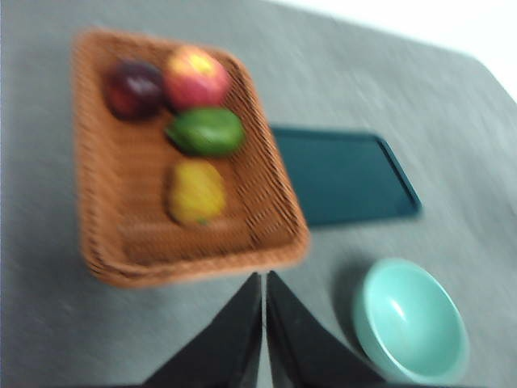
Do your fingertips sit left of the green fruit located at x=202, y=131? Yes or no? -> No
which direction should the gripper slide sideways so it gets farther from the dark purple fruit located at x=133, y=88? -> Right
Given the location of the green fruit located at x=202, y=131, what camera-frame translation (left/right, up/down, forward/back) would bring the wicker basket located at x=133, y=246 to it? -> Right: 0.054 metres, up: 0.113 metres, forward: 0.048 metres
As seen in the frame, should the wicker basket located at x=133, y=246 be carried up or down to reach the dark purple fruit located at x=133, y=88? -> Up
